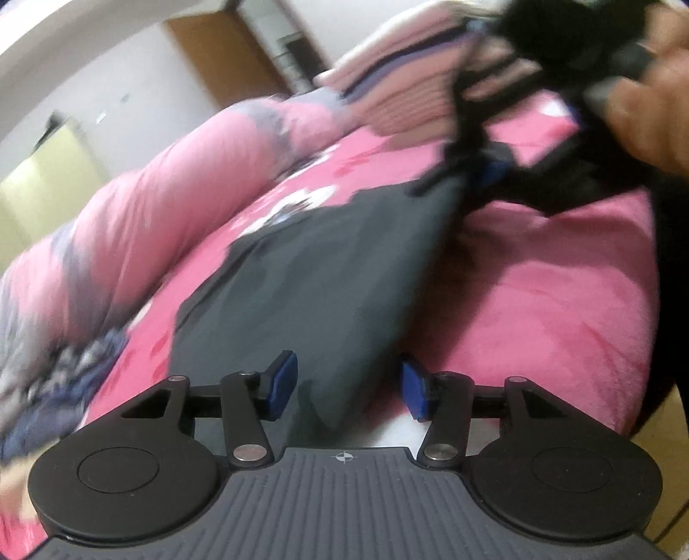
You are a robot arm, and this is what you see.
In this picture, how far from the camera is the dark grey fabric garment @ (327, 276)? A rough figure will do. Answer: 22 cm
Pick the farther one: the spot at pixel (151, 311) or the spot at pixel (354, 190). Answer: The spot at pixel (151, 311)
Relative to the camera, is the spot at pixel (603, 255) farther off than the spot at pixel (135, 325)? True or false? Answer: False
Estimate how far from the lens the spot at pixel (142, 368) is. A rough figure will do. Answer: 39 cm
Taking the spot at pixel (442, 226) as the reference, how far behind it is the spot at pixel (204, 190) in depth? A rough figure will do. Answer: 52 cm
